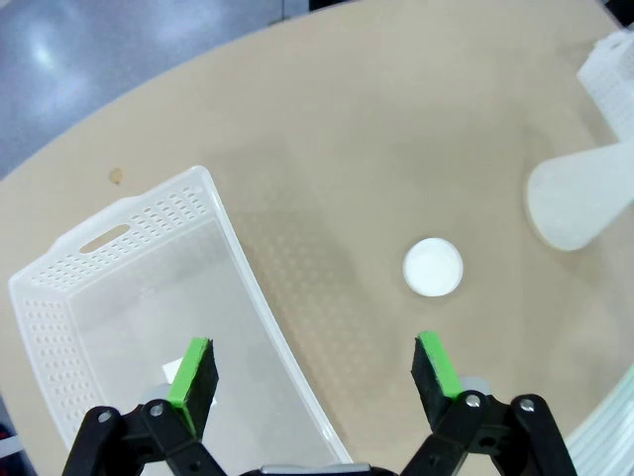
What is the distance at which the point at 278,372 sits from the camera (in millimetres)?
299

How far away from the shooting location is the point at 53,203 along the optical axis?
12.60 inches

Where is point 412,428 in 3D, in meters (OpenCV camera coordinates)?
(0.090, 0.171, 0.295)

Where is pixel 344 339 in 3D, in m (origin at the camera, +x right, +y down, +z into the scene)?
(0.025, 0.084, 0.310)

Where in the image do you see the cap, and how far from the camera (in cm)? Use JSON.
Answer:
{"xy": [432, 266], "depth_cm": 32.0}

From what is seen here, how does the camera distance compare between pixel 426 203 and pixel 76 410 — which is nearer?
pixel 76 410

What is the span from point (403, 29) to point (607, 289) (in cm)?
41.0

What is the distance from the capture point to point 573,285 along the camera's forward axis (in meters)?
0.329

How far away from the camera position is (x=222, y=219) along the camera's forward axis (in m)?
0.250

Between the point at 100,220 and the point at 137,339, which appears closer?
the point at 100,220

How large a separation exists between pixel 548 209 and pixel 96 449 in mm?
389

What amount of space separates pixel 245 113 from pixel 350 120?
0.356 ft

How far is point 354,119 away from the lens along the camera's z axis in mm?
353

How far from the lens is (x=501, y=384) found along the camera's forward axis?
306 millimetres

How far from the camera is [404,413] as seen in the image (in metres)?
0.298

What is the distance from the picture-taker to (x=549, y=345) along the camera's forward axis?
314 mm

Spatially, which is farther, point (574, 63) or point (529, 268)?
point (574, 63)

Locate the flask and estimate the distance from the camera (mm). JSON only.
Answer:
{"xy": [577, 198], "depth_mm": 273}

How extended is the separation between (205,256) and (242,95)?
17.5 centimetres
